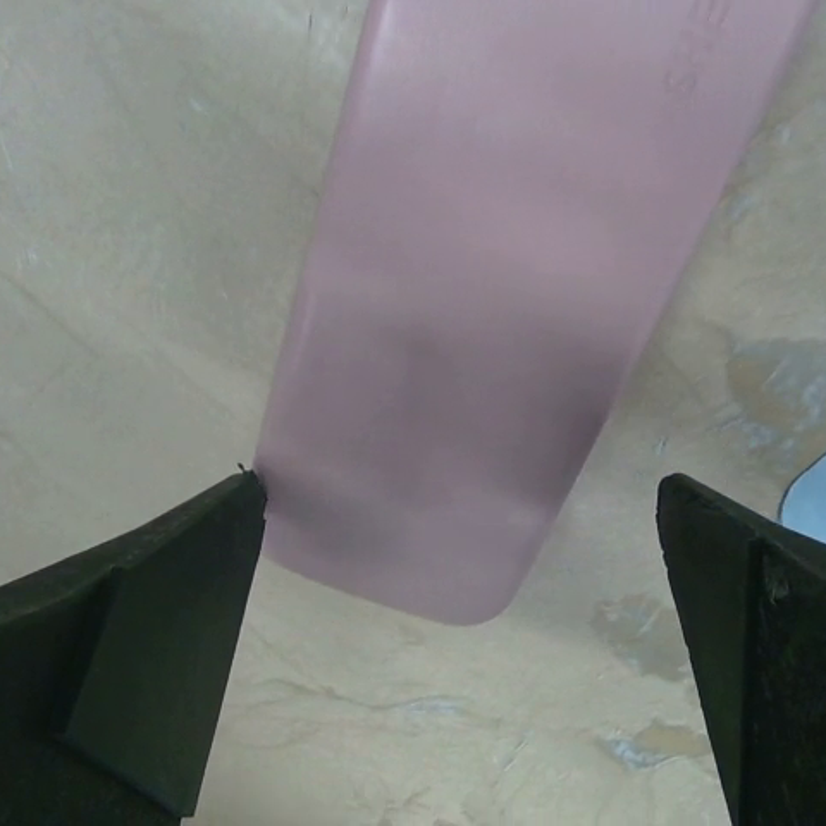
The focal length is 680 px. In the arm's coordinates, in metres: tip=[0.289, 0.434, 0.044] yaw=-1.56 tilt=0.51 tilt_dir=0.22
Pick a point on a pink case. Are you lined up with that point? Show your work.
Pink case: at (534, 159)
Going straight down, the gripper lands at: (458, 493)
Gap right in the image ≈ 0.015 m
Gap up in the image ≈ 0.070 m
Image right, in the arm's axes = (cos(yaw), sin(yaw)) = (cos(-1.56), sin(-1.56)) = (0.011, -1.000)
Image up, in the arm's axes = (-sin(yaw), cos(yaw)) = (1.000, 0.011)
Move = gap right × image right + gap up × image up = 0.015 × (0.011, -1.000) + 0.070 × (1.000, 0.011) = (0.070, -0.014) m
Target = tip + move = (0.289, 0.434) + (0.070, -0.014) = (0.359, 0.420) m
Length of the move = √(0.070² + (-0.014)²) = 0.071 m
Lined up (within 0.02 m)? 0.071 ≥ 0.02, so no
